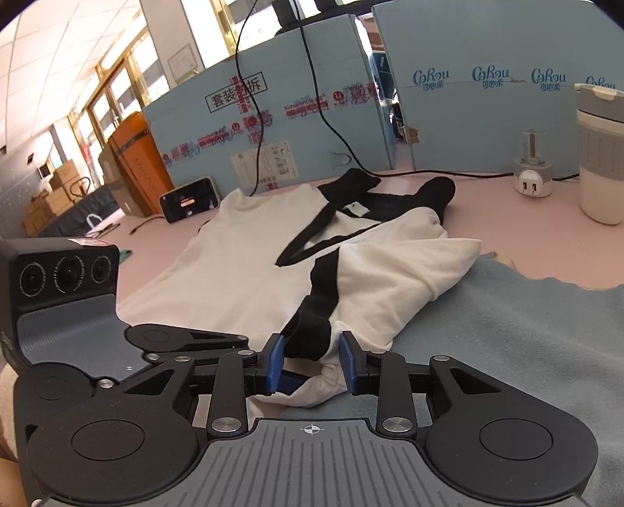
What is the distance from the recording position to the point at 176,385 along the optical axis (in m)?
0.069

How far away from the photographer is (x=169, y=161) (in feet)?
1.839

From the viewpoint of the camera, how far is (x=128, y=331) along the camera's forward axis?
5.39 inches

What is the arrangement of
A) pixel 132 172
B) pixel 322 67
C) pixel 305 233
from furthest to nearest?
pixel 132 172, pixel 322 67, pixel 305 233

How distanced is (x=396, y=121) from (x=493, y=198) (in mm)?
321

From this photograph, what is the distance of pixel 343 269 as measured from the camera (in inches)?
7.88

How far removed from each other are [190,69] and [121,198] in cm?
155.6

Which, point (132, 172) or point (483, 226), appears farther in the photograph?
point (132, 172)

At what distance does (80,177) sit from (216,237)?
4474 millimetres

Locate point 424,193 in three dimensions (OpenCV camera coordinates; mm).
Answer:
(125, -83, 301)

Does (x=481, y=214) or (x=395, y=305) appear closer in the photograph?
(x=395, y=305)

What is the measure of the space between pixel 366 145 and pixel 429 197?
19.9 cm

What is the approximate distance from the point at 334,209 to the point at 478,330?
24.2 cm

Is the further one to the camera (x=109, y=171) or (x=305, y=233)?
(x=109, y=171)

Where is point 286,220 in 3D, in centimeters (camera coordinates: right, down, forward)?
(-3.4, -6.3, 38.1)

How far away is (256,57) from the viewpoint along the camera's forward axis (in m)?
0.388

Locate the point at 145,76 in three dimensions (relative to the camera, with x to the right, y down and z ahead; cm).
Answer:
(-195.2, -223.7, 241.6)

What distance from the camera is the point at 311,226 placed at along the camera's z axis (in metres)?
0.340

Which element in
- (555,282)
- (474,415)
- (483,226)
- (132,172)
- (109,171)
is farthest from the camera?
(109,171)

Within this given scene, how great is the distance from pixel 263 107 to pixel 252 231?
23.6 centimetres

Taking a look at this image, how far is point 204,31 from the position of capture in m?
1.598

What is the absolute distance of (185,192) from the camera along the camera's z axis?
0.576m

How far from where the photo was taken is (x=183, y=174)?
0.572m
